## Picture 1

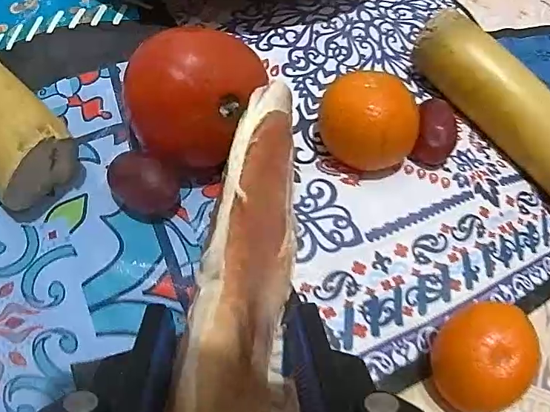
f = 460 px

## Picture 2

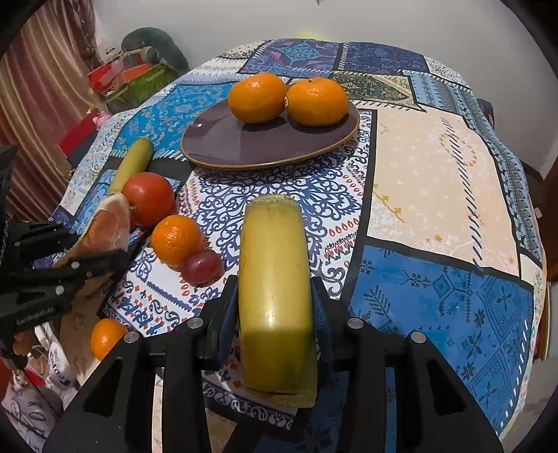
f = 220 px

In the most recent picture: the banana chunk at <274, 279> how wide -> 3.5 cm
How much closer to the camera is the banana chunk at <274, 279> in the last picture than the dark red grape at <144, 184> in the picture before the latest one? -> 4.3 cm
